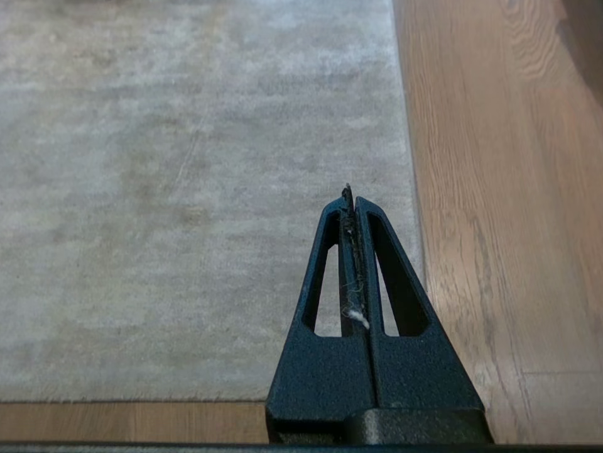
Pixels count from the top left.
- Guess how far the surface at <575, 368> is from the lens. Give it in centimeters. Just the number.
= 64.4
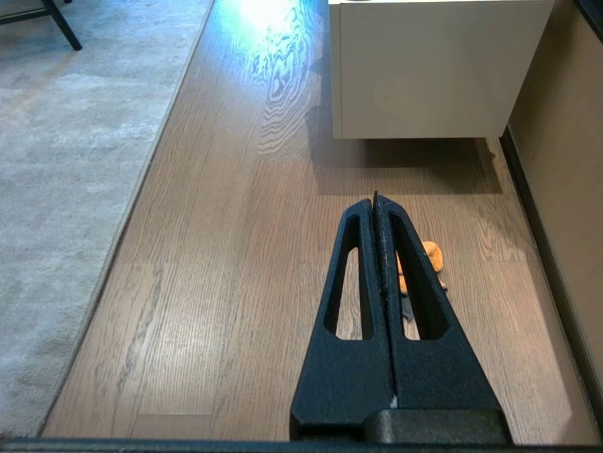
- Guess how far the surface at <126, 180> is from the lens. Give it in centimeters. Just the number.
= 103.6
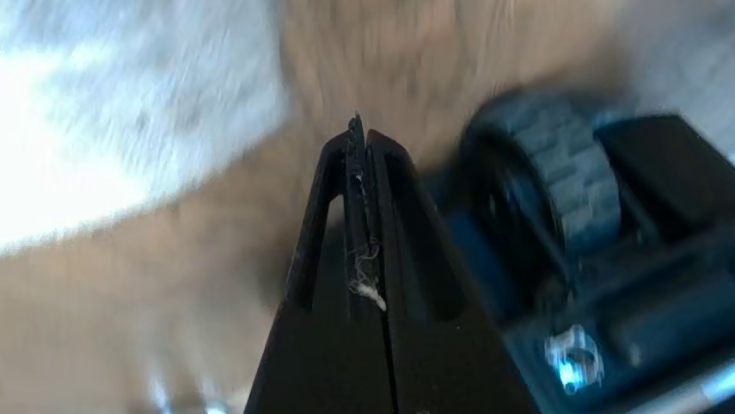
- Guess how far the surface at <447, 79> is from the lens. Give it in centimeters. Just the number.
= 44.7
